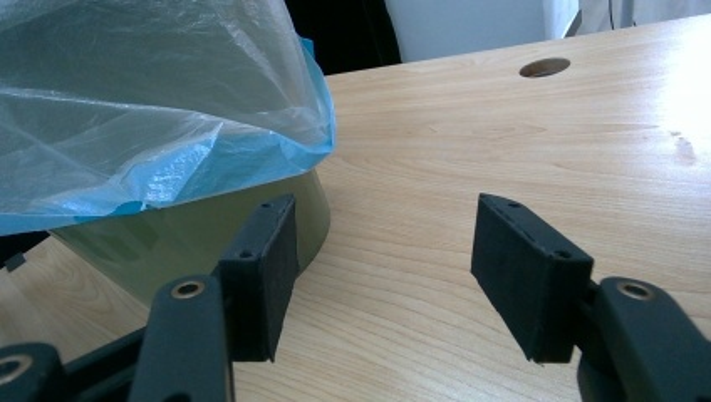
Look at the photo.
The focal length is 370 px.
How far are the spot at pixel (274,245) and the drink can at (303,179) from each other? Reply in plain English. There isn't a drink can in this view.
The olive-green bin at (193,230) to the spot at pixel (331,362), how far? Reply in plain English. My estimate is 10.4 cm.
